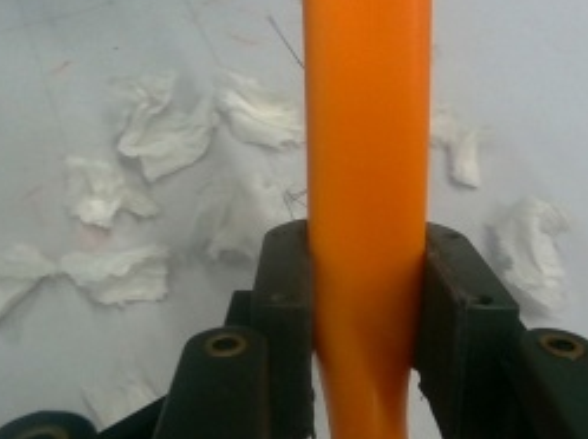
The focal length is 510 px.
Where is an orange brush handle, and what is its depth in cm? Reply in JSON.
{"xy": [367, 3], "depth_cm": 8.1}
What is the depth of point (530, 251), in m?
0.245
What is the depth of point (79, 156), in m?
0.257
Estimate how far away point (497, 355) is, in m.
0.077
